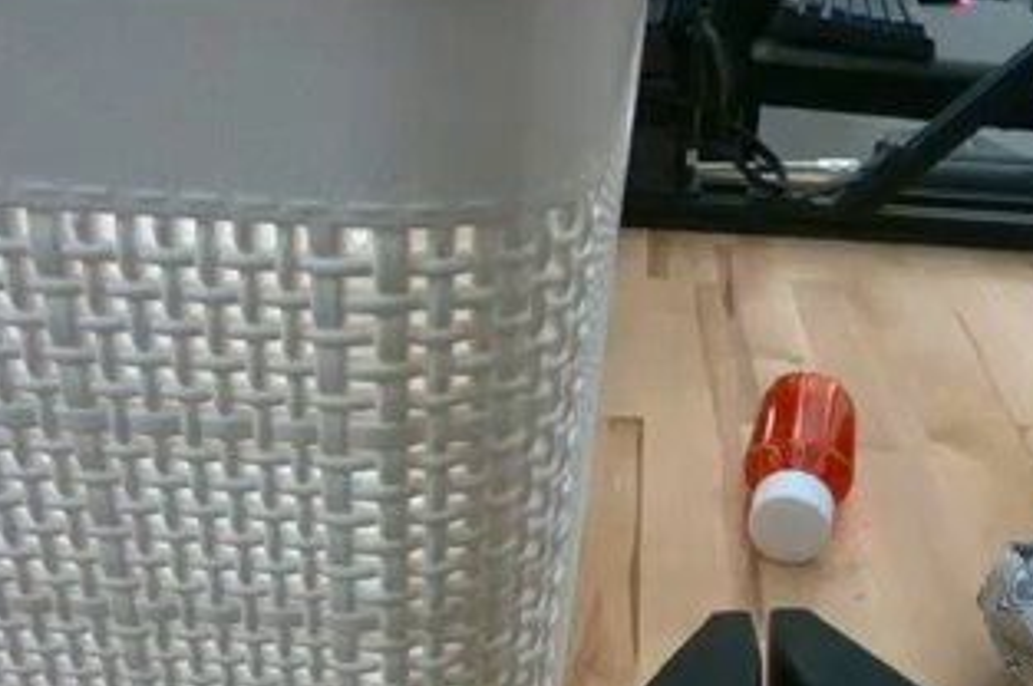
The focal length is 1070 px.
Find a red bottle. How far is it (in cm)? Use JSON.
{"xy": [803, 446], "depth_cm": 40.8}
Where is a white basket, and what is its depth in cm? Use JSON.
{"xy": [113, 150], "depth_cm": 10.3}
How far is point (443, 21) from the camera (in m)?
0.099
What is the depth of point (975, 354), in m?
0.580
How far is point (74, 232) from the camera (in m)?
0.108
